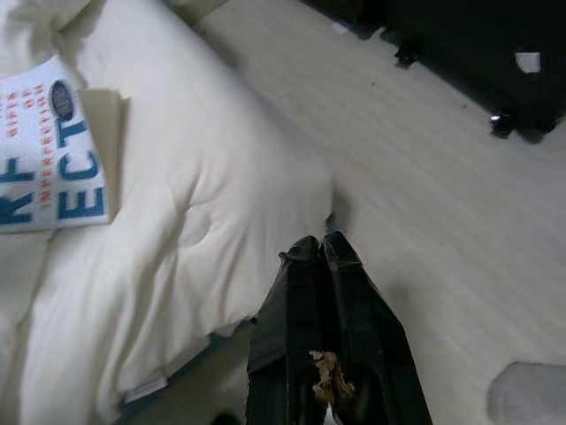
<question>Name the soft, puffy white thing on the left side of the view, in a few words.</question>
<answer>White bedding, like a quilt or futon</answer>
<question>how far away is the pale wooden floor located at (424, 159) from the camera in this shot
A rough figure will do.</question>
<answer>813 mm</answer>
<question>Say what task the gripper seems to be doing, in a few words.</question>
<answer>Possibly handling bedding or a book</answer>
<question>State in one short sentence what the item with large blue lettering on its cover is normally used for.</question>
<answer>It is normally used for reading.</answer>
